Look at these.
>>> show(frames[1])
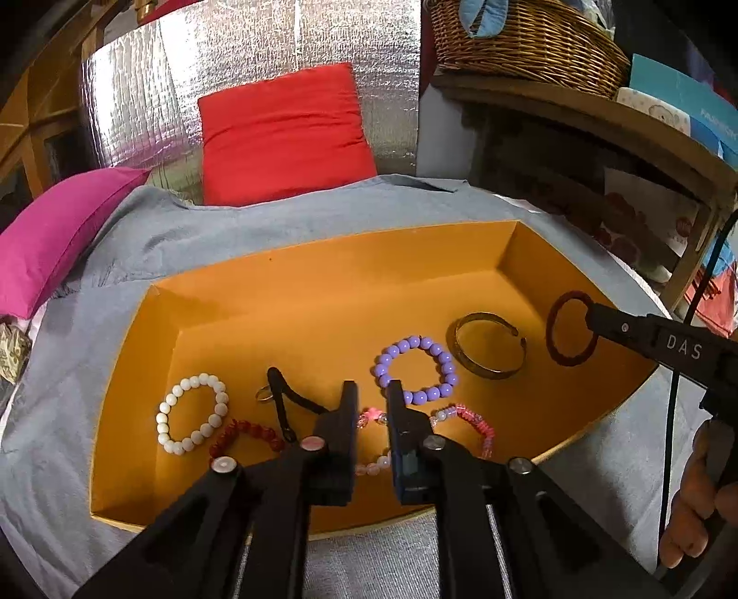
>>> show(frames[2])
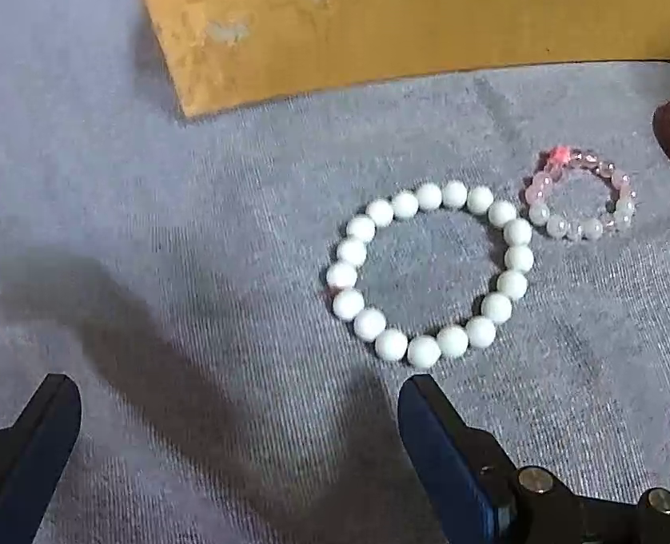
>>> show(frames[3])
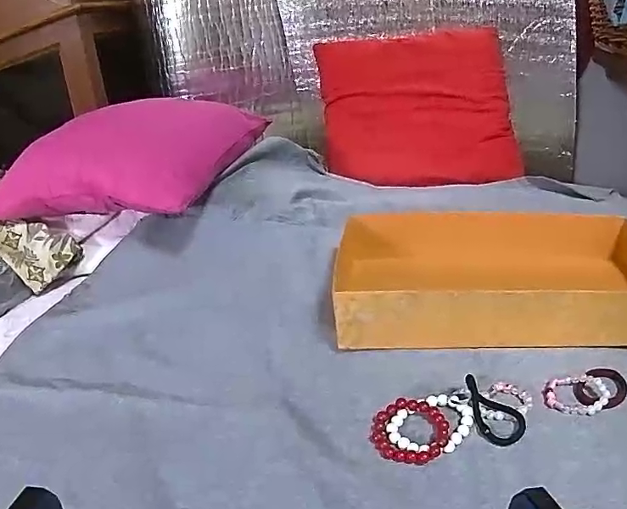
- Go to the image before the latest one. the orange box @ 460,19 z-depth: 0.182 m
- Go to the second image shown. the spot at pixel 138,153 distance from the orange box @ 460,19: 0.150 m
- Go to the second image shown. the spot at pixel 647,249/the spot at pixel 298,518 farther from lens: the spot at pixel 647,249
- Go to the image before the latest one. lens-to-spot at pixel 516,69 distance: 0.209 m
